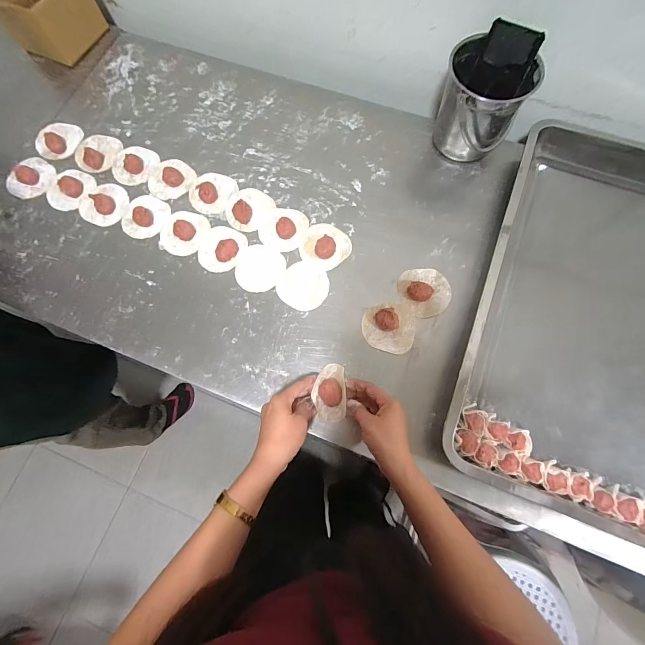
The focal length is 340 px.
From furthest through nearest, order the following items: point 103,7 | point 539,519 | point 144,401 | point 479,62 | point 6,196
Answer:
1. point 144,401
2. point 103,7
3. point 6,196
4. point 479,62
5. point 539,519

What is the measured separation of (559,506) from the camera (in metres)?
0.431

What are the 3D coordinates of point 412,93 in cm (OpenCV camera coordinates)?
(16.8, -42.5, 63.1)

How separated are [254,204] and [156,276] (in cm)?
20.7

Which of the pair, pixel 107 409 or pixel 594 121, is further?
pixel 107 409

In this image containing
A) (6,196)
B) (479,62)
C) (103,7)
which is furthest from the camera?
(103,7)

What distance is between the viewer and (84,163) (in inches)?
24.31

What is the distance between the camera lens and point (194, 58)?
688 millimetres

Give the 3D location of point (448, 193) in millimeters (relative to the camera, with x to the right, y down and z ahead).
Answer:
(220, -225, 594)

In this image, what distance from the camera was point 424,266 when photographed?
0.556 metres

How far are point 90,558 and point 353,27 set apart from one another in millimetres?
1681

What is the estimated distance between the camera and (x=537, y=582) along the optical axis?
2.366 ft

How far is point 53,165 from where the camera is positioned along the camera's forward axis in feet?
2.030

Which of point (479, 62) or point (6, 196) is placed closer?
point (479, 62)

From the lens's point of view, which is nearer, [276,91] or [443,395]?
[443,395]

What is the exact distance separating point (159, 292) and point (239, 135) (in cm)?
33.4

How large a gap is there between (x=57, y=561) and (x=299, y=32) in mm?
1715

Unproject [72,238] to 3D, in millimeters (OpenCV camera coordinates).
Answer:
(-431, -145, 585)

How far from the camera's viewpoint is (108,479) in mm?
1205

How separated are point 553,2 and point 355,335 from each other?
0.580 meters

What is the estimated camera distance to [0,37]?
69.0 centimetres

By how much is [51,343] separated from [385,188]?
28.91 inches

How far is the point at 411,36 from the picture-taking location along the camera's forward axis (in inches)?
22.88
